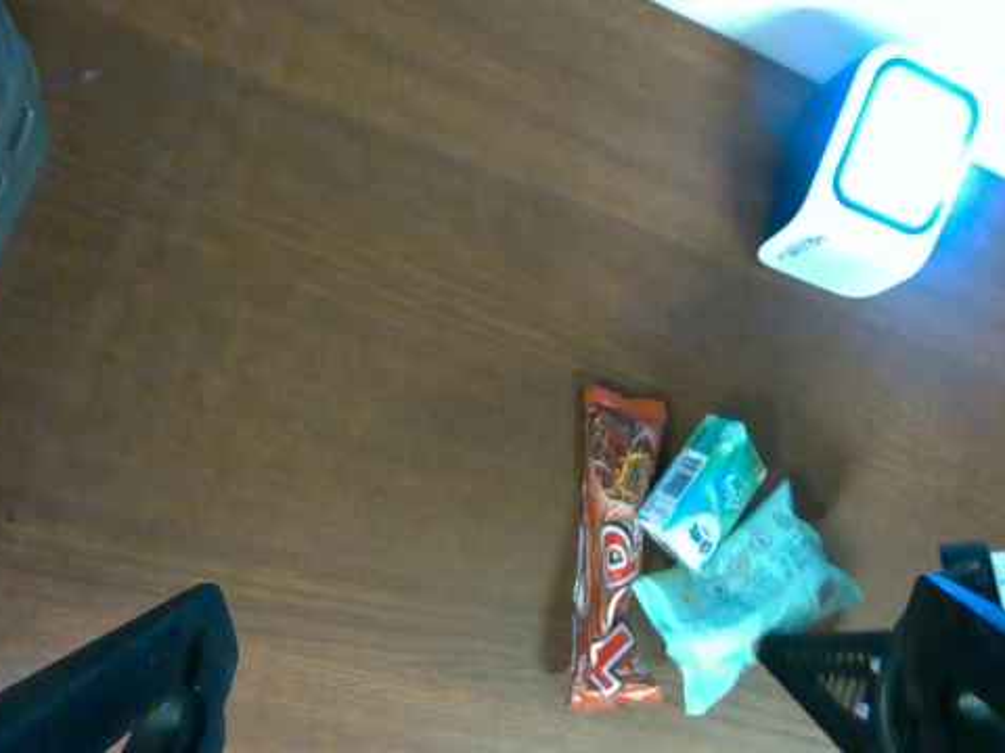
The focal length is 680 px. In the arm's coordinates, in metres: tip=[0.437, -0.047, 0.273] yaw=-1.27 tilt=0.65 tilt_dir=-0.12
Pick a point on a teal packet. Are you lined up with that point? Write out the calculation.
Teal packet: at (765, 588)
Where the gripper would land if it went straight down: (417, 504)
Offset right in the picture ≈ 0.191 m
Offset up in the picture ≈ -0.047 m
Picture right, in the arm's axes = (cos(yaw), sin(yaw)) = (cos(-1.27), sin(-1.27)) = (0.296, -0.955)
Picture up, in the arm's axes = (-sin(yaw), cos(yaw)) = (0.955, 0.296)
Move = offset right × picture right + offset up × picture up = 0.191 × (0.296, -0.955) + (-0.047) × (0.955, 0.296) = (0.012, -0.196) m
Goal = tip + move = (0.437, -0.047) + (0.012, -0.196) = (0.449, -0.243) m
Distance to move = √(0.012² + (-0.196)²) = 0.196 m
Lined up (within 0.02 m)? 0.196 ≥ 0.02, so no
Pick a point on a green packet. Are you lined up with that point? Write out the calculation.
Green packet: at (700, 498)
Where the gripper would land if it went straight down: (417, 504)
Offset right in the picture ≈ 0.151 m
Offset up in the picture ≈ 0.003 m
Picture right, in the arm's axes = (cos(yaw), sin(yaw)) = (cos(-1.27), sin(-1.27)) = (0.296, -0.955)
Picture up, in the arm's axes = (-sin(yaw), cos(yaw)) = (0.955, 0.296)
Move = offset right × picture right + offset up × picture up = 0.151 × (0.296, -0.955) + 0.003 × (0.955, 0.296) = (0.048, -0.143) m
Goal = tip + move = (0.437, -0.047) + (0.048, -0.143) = (0.485, -0.190) m
Distance to move = √(0.048² + (-0.143)²) = 0.151 m
Lined up (within 0.02 m)? 0.151 ≥ 0.02, so no
